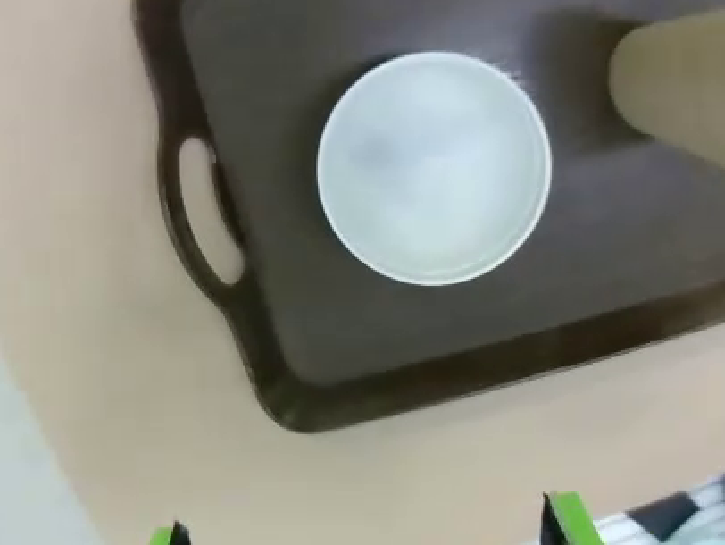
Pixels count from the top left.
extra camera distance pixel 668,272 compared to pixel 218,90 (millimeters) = 74
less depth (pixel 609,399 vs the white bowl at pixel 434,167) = white bowl at pixel 434,167
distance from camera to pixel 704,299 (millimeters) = 409
